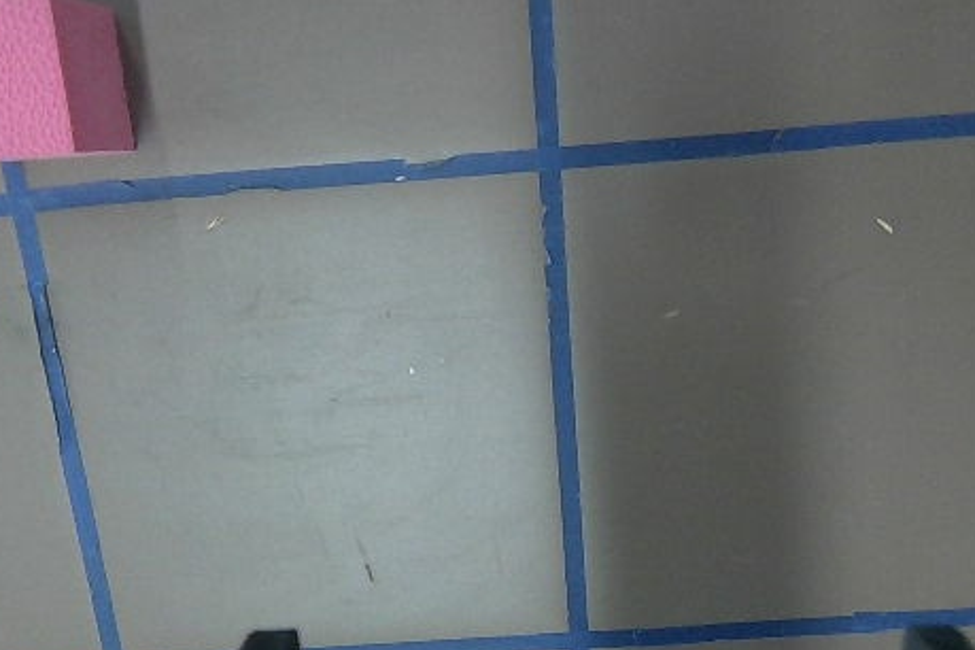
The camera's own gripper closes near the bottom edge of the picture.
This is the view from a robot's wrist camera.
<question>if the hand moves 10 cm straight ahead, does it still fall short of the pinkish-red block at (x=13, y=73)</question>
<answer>yes</answer>
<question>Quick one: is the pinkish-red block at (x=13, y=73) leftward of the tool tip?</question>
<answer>yes</answer>
